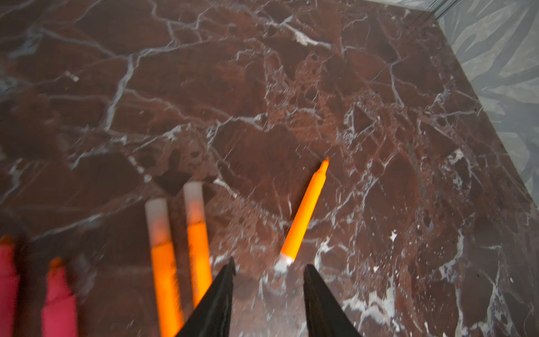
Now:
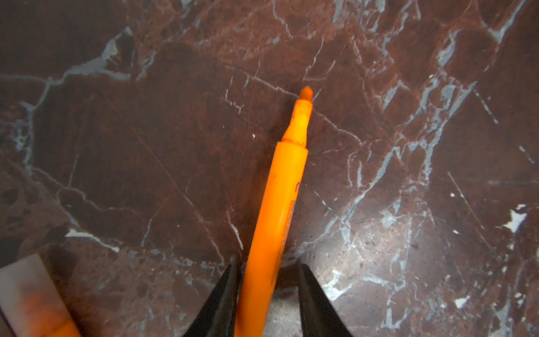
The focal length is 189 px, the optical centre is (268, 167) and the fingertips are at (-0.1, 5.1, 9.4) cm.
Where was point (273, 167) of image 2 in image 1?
[312, 180]
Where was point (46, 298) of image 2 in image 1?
[200, 206]
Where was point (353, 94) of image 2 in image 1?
[339, 167]
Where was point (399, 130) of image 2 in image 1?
[354, 185]
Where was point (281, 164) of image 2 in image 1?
[316, 180]
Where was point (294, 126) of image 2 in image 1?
[322, 168]
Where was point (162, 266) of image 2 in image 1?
[254, 210]
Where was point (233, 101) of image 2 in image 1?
[298, 152]
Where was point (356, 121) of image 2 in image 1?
[340, 177]
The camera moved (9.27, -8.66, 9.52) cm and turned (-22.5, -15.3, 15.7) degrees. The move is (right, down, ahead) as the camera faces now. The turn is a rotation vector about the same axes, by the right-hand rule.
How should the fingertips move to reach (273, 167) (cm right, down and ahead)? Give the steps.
Same point in image 1: (312, 180)
Lens distortion: small
With the camera's turn undone = (312, 180) rotated by (22.5, 15.3, -15.7) degrees = (367, 78)
Shift in x = 367 - 273 = 94 px
Pixels from centre = 367 - 268 = 99 px
Depth = (focal length * move right - pixels from centre * move ahead) / shift = (189 * 9.27 - 99 * 9.52) / 94 = (1752.03 - 942.48) / 94 = 809.55 / 94 = 8.6 cm
Right of the camera = (x - centre x) * depth / focal length = (273 - 268) * 8.6 / 189 = 0.2 cm
Down from the camera = (y - centre y) * depth / focal length = (167 - 167) * 8.6 / 189 = 0.0 cm
Offset = (right, down, depth) - fingertips = (0.2, 0.0, 8.6) - (-0.1, 5.1, 9.4) = (0.3, -5.1, -0.8) cm
Between the fingers? no
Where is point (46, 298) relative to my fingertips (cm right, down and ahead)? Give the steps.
Same point in image 1: (200, 206)
Lens distortion: small
With the camera's turn undone = (200, 206) rotated by (22.5, 15.3, -15.7) degrees = (256, 140)
Shift in x = 256 - 46 = 210 px
Pixels from centre = 256 - 268 = -12 px
Depth = (focal length * move right - pixels from centre * move ahead) / shift = (189 * 9.27 - (-12) * 9.52) / 210 = (1752.03 - (-114.24)) / 210 = 1866.27 / 210 = 8.9 cm
Right of the camera: about -10.4 cm
Down from the camera: about 5.7 cm
Offset = (right, down, depth) - fingertips = (-10.4, 5.7, 8.9) - (-0.1, 5.1, 9.4) = (-10.3, 0.6, -0.5) cm
Between the fingers? no
